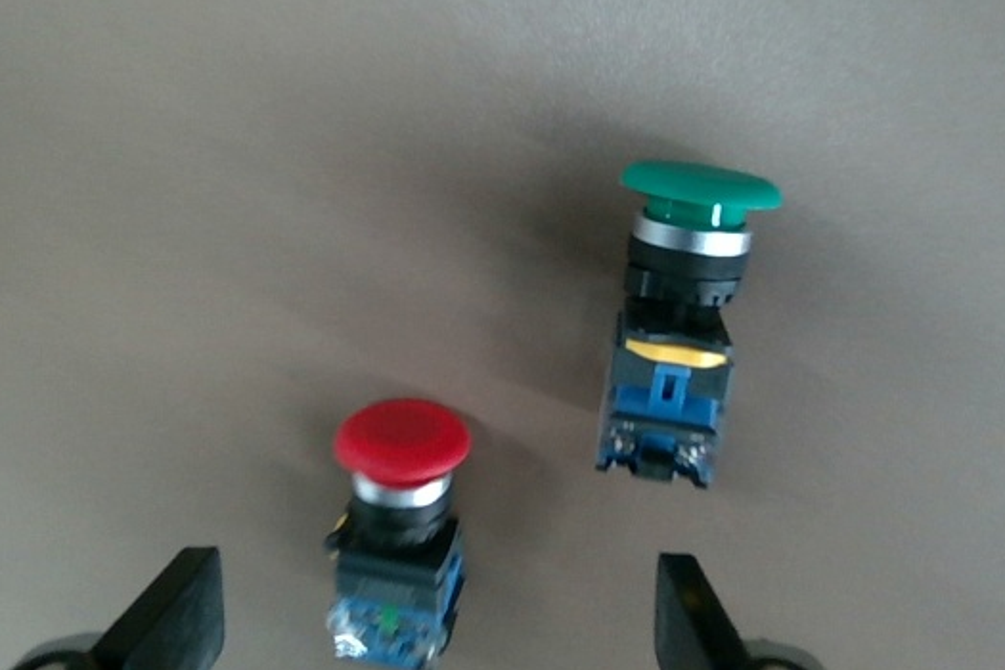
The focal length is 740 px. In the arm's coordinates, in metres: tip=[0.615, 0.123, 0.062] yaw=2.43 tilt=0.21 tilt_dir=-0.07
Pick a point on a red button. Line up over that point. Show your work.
Red button: at (399, 513)
Spot straight below the gripper: (496, 437)
Offset right in the picture: about -0.024 m
Offset up in the picture: about -0.011 m
Picture right, in the arm's axes = (cos(yaw), sin(yaw)) = (cos(2.43), sin(2.43)) = (-0.757, 0.653)
Picture up, in the arm's axes = (-sin(yaw), cos(yaw)) = (-0.653, -0.757)
Move = offset right * picture right + offset up * picture up = -0.024 * (-0.757, 0.653) + (-0.011) * (-0.653, -0.757) = (0.025, -0.007) m
Goal = tip + move = (0.615, 0.123) + (0.025, -0.007) = (0.640, 0.116) m
Length of the move = sqrt(0.025^2 + (-0.007)^2) = 0.026 m
Lined up to begin with (within 0.02 m)? 0.026 >= 0.02, so no
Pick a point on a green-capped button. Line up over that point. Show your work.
Green-capped button: at (692, 299)
Spot straight below the gripper: (496, 437)
Offset right in the picture: about 0.054 m
Offset up in the picture: about 0.054 m
Picture right, in the arm's axes = (cos(yaw), sin(yaw)) = (cos(2.43), sin(2.43)) = (-0.757, 0.653)
Picture up, in the arm's axes = (-sin(yaw), cos(yaw)) = (-0.653, -0.757)
Move = offset right * picture right + offset up * picture up = 0.054 * (-0.757, 0.653) + 0.054 * (-0.653, -0.757) = (-0.076, -0.006) m
Goal = tip + move = (0.615, 0.123) + (-0.076, -0.006) = (0.539, 0.117) m
Length of the move = sqrt((-0.076)^2 + (-0.006)^2) = 0.076 m
Lined up to begin with (within 0.02 m)? 0.076 >= 0.02, so no
